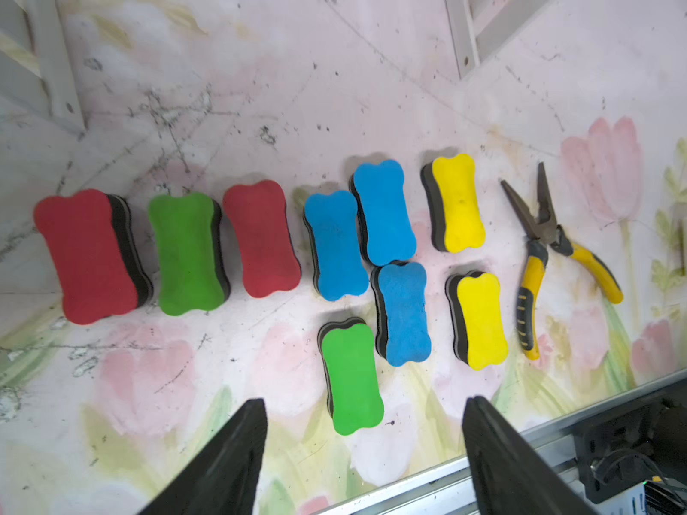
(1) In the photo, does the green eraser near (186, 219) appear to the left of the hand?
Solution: Yep
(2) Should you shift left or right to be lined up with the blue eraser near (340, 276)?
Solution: left
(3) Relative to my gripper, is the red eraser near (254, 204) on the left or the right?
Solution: left
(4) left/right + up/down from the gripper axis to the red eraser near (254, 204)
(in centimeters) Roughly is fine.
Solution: left 7, then up 3
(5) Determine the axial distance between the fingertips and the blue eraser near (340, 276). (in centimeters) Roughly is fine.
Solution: 11
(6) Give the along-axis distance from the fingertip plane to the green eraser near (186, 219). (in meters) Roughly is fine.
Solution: 0.11
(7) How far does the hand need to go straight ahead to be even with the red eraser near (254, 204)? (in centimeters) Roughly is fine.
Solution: 12
